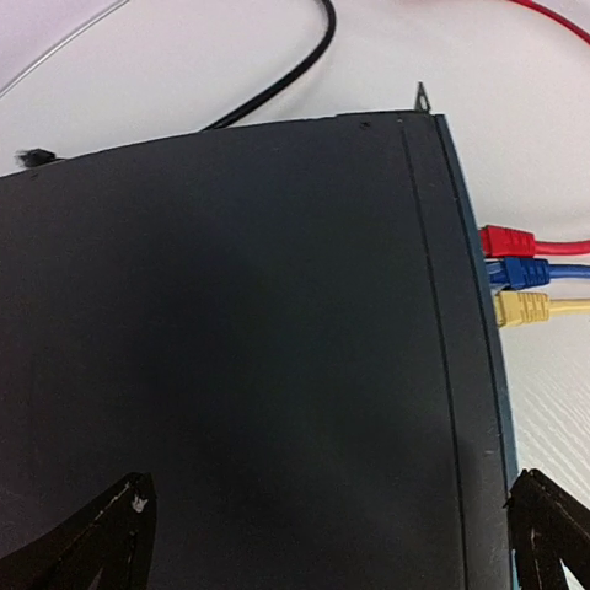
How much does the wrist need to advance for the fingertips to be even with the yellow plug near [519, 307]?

Roughly 7 centimetres

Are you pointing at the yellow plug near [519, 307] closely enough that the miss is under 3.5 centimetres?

No

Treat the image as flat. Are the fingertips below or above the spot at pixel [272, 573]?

Above

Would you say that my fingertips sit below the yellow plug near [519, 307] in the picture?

Yes

